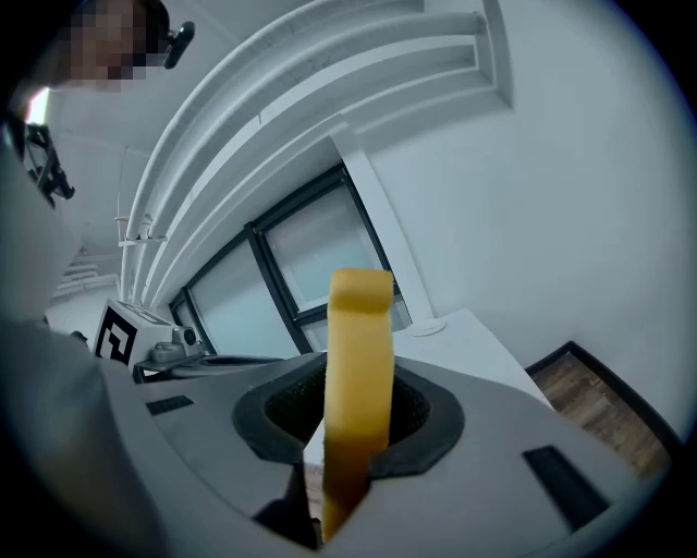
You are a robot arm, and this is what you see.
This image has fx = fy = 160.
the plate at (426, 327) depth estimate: 658 millimetres
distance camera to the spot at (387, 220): 689 millimetres
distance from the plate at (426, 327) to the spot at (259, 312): 1421 millimetres
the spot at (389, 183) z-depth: 676 millimetres
